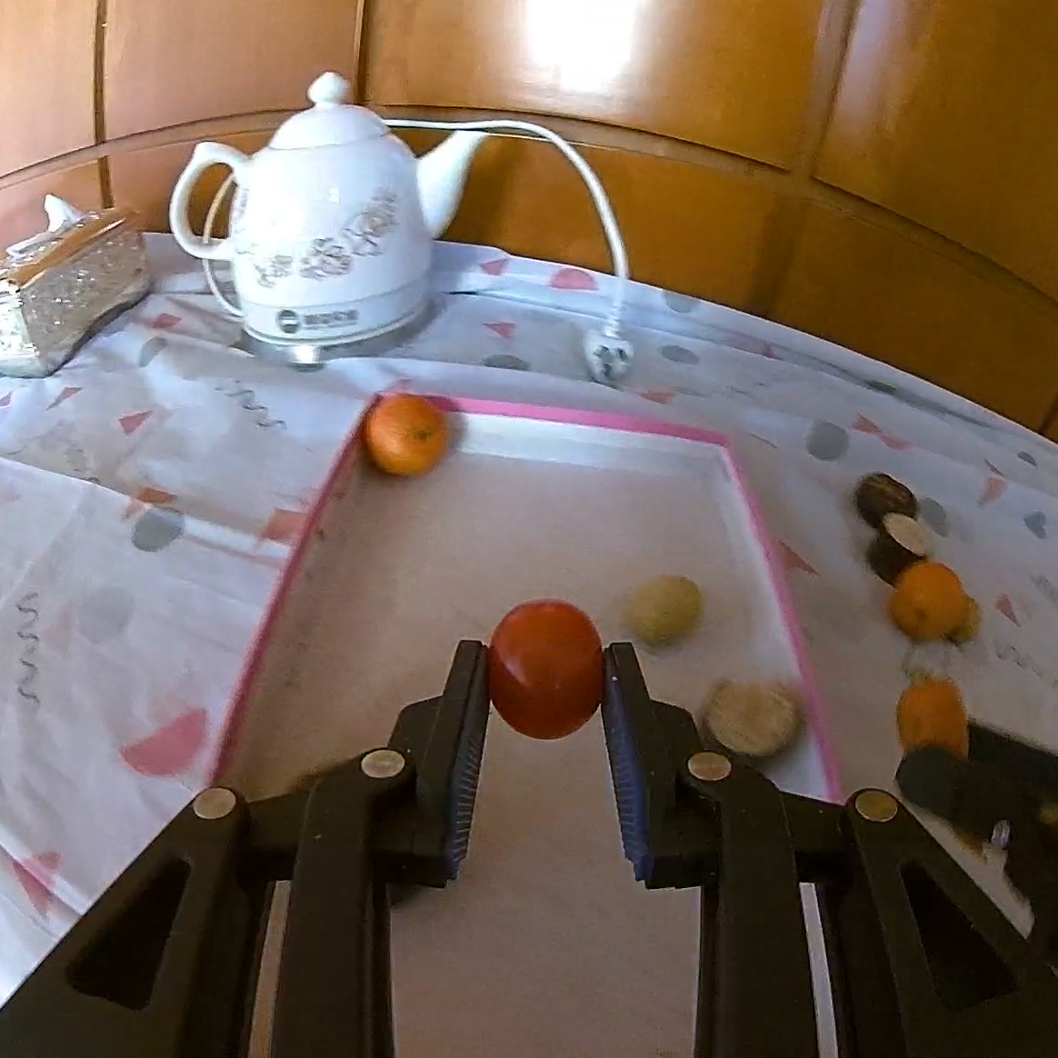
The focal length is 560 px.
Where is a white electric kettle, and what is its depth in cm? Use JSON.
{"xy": [336, 214], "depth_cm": 29.4}
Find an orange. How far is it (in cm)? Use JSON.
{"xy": [407, 432], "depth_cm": 24.9}
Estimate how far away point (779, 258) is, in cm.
42.2
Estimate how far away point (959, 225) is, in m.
0.347
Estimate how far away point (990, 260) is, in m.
0.356
